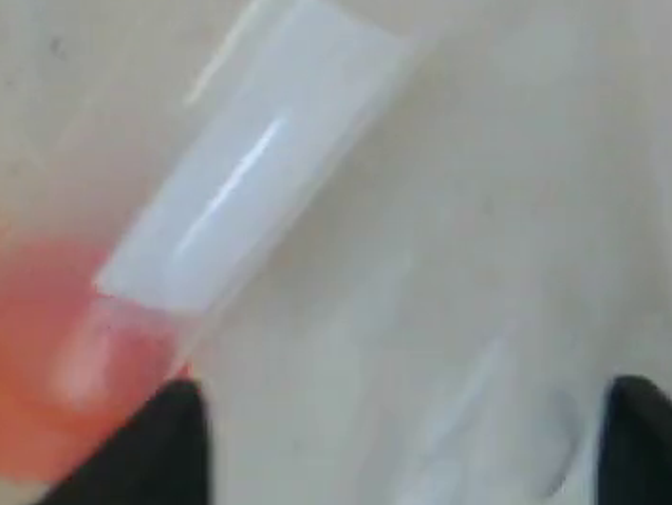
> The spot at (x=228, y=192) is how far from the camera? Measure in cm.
Approximately 13.1cm.
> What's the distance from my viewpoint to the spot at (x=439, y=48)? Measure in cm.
Approximately 11.5cm.
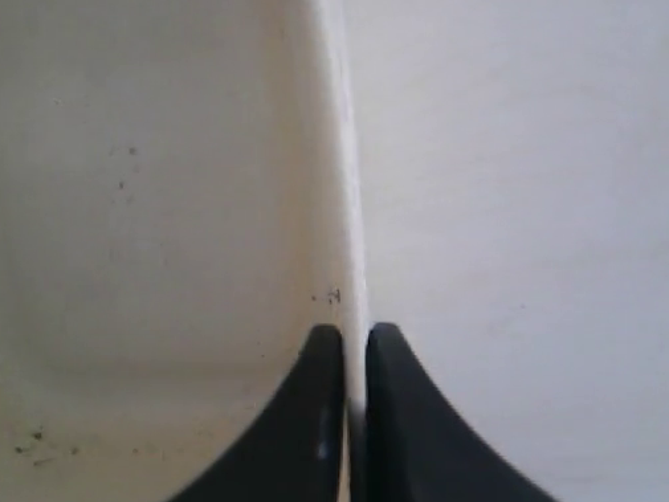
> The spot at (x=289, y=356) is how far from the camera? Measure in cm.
Approximately 21.9cm.
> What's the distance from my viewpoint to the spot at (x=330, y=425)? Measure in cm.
Approximately 8.6cm.
